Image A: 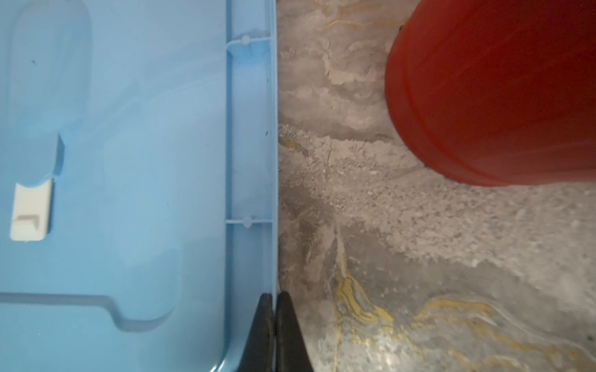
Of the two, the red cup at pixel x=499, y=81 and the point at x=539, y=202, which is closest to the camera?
red cup at pixel x=499, y=81
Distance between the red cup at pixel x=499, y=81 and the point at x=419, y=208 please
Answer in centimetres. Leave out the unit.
6.3
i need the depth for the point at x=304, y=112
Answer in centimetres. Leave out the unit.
11.4
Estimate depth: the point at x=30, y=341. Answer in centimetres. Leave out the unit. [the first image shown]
9.5
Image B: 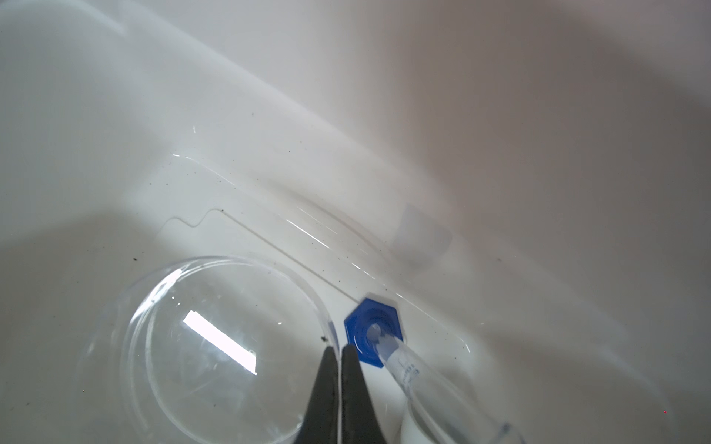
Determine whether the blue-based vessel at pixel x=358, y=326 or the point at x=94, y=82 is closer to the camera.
point at x=94, y=82
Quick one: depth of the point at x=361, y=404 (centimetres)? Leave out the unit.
6.6
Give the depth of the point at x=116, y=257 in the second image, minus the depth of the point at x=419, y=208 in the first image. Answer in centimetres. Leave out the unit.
5.9
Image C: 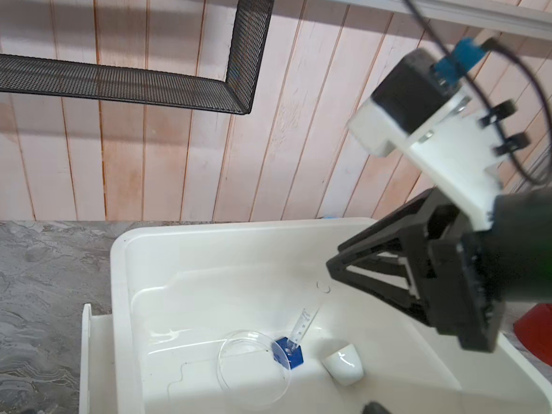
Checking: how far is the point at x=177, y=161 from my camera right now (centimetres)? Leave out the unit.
53.7
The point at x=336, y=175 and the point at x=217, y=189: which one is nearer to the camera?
point at x=217, y=189
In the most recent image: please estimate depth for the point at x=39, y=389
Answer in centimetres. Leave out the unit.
29.1
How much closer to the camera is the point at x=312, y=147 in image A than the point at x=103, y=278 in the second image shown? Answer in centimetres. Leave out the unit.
5.7
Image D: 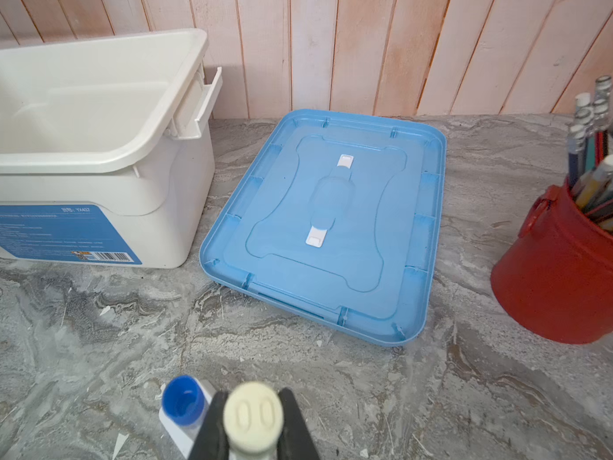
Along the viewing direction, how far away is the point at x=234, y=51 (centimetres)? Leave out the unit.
46.2
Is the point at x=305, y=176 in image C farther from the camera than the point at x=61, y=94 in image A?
Yes.
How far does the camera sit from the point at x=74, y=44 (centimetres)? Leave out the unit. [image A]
10.1
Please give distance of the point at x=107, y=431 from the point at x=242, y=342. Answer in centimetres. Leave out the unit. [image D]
13.9
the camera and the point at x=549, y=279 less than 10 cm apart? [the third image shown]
No.
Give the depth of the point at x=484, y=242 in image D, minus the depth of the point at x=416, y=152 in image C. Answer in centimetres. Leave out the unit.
17.1
